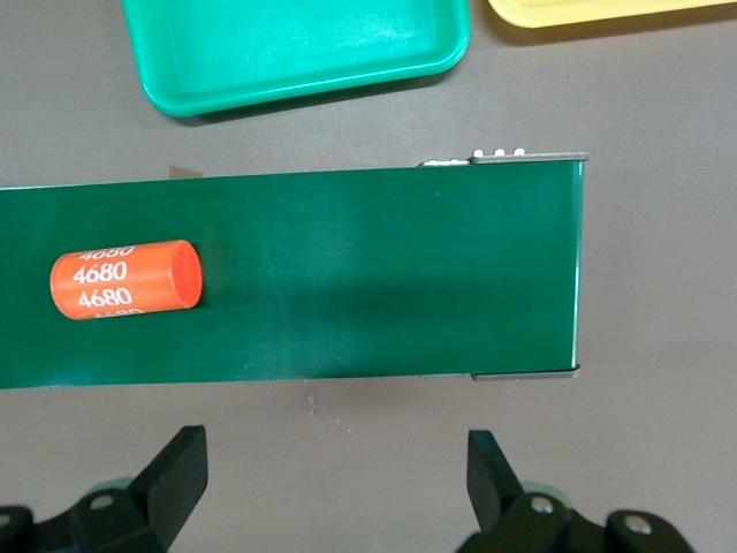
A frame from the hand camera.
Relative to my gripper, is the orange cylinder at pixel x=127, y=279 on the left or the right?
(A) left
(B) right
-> A
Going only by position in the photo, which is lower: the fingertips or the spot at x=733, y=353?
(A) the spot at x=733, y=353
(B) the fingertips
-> B
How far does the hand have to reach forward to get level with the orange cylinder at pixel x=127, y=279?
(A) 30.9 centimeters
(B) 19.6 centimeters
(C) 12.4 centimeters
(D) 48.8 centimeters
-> C
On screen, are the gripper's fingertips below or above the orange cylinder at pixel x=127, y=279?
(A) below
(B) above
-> A
